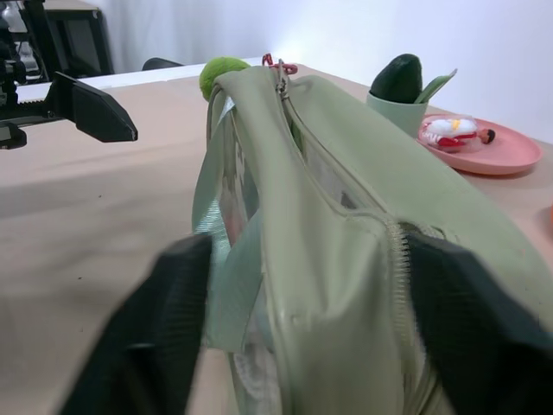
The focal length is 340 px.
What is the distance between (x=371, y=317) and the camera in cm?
9.0

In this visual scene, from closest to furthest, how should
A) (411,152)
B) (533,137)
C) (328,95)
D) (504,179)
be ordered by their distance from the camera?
(411,152)
(328,95)
(504,179)
(533,137)

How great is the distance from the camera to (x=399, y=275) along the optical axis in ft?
0.297

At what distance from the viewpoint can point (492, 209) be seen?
4.68 inches

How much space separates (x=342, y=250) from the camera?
0.098 m

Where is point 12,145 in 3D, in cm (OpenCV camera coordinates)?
(-16.5, -3.9, 21.4)

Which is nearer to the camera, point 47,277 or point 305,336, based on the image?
point 305,336

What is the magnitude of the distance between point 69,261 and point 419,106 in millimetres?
401

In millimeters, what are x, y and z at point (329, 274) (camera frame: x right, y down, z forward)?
(15, 18, 92)

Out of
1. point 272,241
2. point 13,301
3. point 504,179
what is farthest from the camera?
point 504,179

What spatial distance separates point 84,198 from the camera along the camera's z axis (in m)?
0.365

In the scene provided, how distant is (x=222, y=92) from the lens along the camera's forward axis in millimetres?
207

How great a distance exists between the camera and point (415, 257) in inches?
3.43

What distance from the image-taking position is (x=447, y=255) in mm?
79

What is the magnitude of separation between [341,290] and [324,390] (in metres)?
0.024

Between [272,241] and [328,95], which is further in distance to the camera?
[328,95]

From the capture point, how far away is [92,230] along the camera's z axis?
323 mm

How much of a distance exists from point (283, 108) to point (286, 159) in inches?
2.20

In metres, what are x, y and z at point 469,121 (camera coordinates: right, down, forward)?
(0.304, -0.131, 0.524)

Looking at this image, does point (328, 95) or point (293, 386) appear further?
point (328, 95)

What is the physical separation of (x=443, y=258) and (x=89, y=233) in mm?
319

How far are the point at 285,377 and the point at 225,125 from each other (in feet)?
0.486
